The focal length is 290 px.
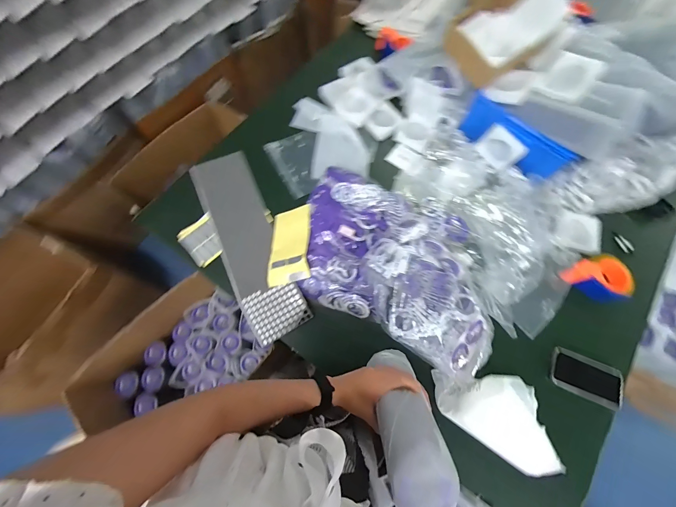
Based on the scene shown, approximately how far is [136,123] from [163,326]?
2.531ft

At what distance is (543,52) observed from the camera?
73.3cm

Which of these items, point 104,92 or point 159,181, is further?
point 159,181

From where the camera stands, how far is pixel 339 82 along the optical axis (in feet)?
2.882

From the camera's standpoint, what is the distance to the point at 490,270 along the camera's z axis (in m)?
0.731

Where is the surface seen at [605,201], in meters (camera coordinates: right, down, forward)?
(0.668, -0.131, 0.720)

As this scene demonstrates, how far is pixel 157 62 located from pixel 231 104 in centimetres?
40.8

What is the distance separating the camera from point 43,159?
0.860m

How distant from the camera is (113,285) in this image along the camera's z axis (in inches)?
39.62

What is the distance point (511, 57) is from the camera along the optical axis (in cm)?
70.9

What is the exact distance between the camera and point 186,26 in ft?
3.579

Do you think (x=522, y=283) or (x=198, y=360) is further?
(x=198, y=360)

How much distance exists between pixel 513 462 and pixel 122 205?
1.498 m

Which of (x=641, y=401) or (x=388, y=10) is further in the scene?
(x=641, y=401)

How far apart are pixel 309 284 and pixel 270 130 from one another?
0.845 m

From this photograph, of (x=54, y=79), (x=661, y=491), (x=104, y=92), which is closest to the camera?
(x=54, y=79)

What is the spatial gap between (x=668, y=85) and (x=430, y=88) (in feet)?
1.667

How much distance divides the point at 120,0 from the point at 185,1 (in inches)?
9.54

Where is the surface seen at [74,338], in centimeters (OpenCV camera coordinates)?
(-87.0, 27.9, 94.9)

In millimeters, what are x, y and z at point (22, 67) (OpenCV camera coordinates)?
(-821, -484, 748)

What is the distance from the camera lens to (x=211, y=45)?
46.98 inches

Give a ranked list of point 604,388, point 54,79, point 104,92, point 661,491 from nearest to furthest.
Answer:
point 604,388 < point 54,79 < point 104,92 < point 661,491

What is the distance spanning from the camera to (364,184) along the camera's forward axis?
0.779m
